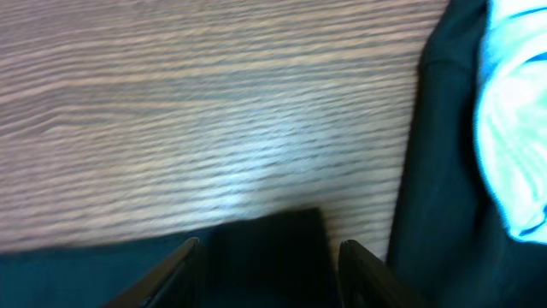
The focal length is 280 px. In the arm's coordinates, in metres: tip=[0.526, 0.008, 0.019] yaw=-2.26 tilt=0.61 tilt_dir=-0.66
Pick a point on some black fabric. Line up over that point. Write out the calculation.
Black fabric: pixel (270, 270)
Spot straight below the gripper: (272, 244)
Error right in the image ≈ -0.001 m
Error up in the image ≈ -0.011 m
Image right, in the arm's axes = (cos(yaw), sin(yaw)) = (cos(-2.26), sin(-2.26)) = (-0.636, -0.772)
Image up, in the arm's axes = (-sin(yaw), cos(yaw)) = (0.772, -0.636)
Move = error right × image right + error up × image up = -0.001 × (-0.636, -0.772) + (-0.011) × (0.772, -0.636) = (-0.008, 0.008) m
Goal = tip + move = (0.526, 0.008) + (-0.008, 0.008) = (0.518, 0.016) m
Length of the move = √((-0.008)² + 0.008²) = 0.011 m
Lined up already (within 0.02 m)? 0.011 < 0.02, so yes
